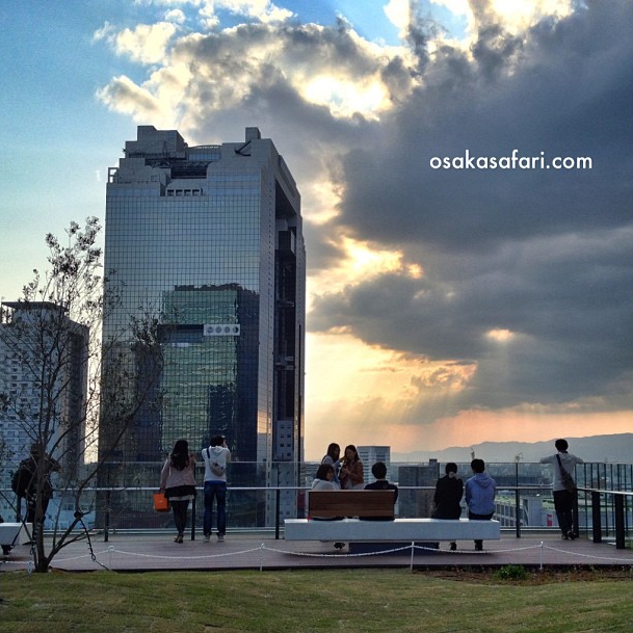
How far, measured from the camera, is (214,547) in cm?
1497

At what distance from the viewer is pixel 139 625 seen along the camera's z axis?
821 centimetres

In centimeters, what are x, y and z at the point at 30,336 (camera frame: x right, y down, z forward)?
(-362, 25, 1168)

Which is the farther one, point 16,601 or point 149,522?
point 149,522

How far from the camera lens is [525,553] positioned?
14.0 metres

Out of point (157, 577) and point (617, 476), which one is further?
point (617, 476)

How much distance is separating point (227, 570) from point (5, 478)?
6523 millimetres

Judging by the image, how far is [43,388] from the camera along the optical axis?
1126 cm

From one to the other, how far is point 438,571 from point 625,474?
5.54 meters

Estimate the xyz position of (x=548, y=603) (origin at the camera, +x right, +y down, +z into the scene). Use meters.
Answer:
(2.45, 3.03, 9.72)

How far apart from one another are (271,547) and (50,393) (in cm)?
523

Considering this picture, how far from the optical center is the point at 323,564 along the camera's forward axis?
12.9 metres

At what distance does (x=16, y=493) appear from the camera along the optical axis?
1457 cm

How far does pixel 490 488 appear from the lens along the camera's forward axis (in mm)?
14891

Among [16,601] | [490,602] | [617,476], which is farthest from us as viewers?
[617,476]

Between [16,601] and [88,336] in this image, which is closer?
[16,601]

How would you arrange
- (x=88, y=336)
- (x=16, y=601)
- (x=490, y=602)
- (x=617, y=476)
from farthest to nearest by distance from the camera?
(x=617, y=476)
(x=88, y=336)
(x=490, y=602)
(x=16, y=601)

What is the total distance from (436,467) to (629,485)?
141 inches

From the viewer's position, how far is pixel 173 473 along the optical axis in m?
15.1

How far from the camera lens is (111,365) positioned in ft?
40.3

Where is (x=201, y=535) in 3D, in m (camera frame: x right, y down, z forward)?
(-2.13, 4.05, 17.00)

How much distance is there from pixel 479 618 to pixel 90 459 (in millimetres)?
6862

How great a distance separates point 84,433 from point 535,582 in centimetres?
623
